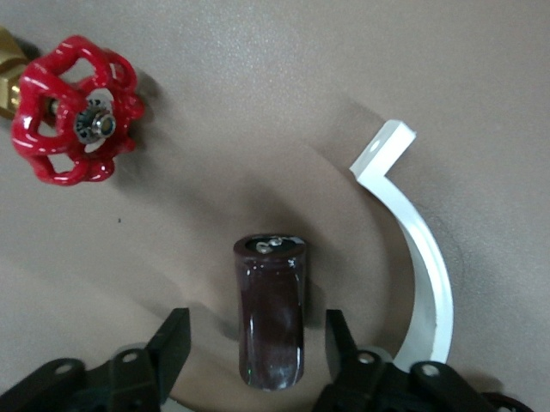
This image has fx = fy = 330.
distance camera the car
not in this picture
Is there an electrolytic capacitor in this image?
yes
Please report the distance between the lens and the white curved bracket.
roughly 13.6 cm
